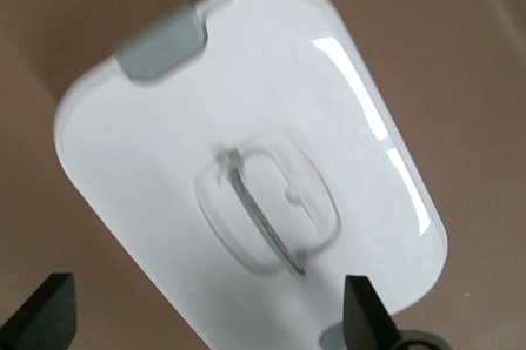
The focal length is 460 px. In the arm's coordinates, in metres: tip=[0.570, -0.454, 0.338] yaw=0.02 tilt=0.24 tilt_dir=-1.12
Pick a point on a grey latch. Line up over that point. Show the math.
Grey latch: at (175, 38)
Going straight down, the gripper lands at: (197, 134)
Offset right in the picture: about -0.012 m
Offset up in the picture: about 0.073 m
Picture right, in the arm's axes = (cos(yaw), sin(yaw)) = (cos(0.02), sin(0.02)) = (1.000, 0.020)
Picture up, in the arm's axes = (-sin(yaw), cos(yaw)) = (-0.020, 1.000)
Move = offset right * picture right + offset up * picture up = -0.012 * (1.000, 0.020) + 0.073 * (-0.020, 1.000) = (-0.013, 0.073) m
New position = tip + move = (0.570, -0.454) + (-0.013, 0.073) = (0.557, -0.381) m
Distance to move = sqrt((-0.013)^2 + 0.073^2) = 0.074 m
Lined up before moving (within 0.02 m)? 0.074 >= 0.02, so no
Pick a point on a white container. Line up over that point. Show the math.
White container: at (248, 88)
Going straight down, the gripper lands at: (197, 134)
Offset right in the picture: about 0.040 m
Offset up in the picture: about 0.033 m
Picture right, in the arm's axes = (cos(yaw), sin(yaw)) = (cos(0.02), sin(0.02)) = (1.000, 0.020)
Picture up, in the arm's axes = (-sin(yaw), cos(yaw)) = (-0.020, 1.000)
Move = offset right * picture right + offset up * picture up = 0.040 * (1.000, 0.020) + 0.033 * (-0.020, 1.000) = (0.039, 0.034) m
New position = tip + move = (0.570, -0.454) + (0.039, 0.034) = (0.609, -0.420) m
Distance to move = sqrt(0.039^2 + 0.034^2) = 0.052 m
Lined up before moving (within 0.02 m)? 0.052 >= 0.02, so no
